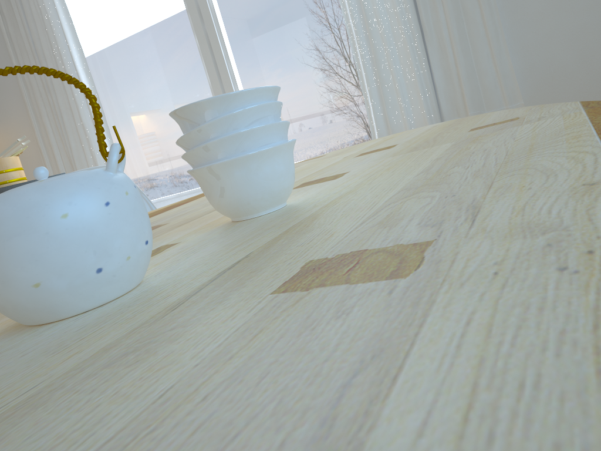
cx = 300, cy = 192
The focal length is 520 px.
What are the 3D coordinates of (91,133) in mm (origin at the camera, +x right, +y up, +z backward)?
(-1507, 430, -3740)

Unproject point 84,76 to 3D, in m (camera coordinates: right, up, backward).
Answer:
(-1.53, 0.83, -3.69)

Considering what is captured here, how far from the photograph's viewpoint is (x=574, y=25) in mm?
2388

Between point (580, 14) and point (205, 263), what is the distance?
249 centimetres

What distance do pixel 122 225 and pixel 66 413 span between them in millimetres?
205

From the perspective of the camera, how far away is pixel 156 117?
367cm

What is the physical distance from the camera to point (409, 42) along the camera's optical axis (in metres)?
2.59

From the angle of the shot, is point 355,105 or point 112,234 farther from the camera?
point 355,105

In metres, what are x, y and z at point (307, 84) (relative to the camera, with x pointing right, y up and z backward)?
(0.04, 0.65, -3.12)

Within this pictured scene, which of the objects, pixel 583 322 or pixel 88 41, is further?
pixel 88 41

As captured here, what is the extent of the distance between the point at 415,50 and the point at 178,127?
1760mm

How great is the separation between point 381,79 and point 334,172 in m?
1.87

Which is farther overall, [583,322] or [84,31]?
[84,31]

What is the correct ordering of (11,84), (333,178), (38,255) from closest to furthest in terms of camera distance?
(38,255)
(333,178)
(11,84)

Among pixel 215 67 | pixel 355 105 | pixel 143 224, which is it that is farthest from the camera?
pixel 215 67

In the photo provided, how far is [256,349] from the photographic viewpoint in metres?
0.24

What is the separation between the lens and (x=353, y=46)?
111 inches

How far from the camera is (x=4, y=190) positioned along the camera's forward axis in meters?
2.29

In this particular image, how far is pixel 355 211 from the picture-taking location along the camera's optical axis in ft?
1.67

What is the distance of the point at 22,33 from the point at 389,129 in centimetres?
285

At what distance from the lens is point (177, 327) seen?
305 millimetres

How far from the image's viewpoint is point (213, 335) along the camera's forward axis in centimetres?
27

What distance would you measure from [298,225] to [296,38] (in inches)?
108
